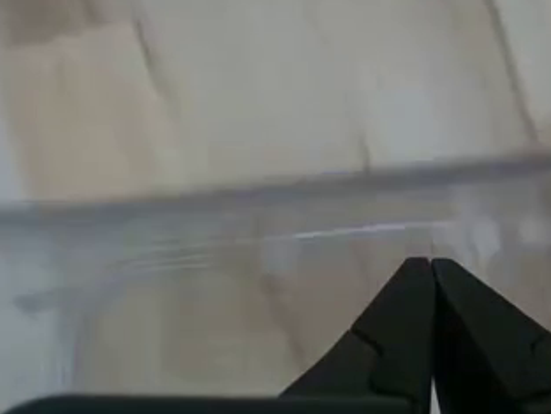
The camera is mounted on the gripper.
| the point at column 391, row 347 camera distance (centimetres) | 6.9 |
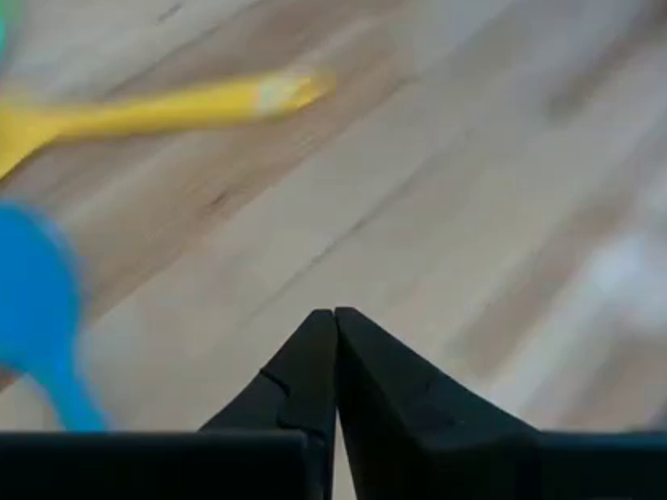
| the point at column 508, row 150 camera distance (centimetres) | 33.5 |
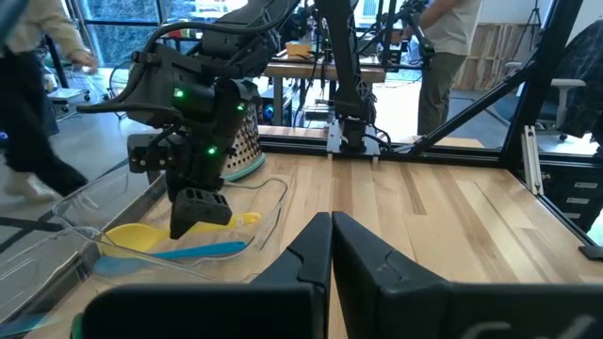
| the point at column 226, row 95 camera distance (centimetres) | 33.8 |
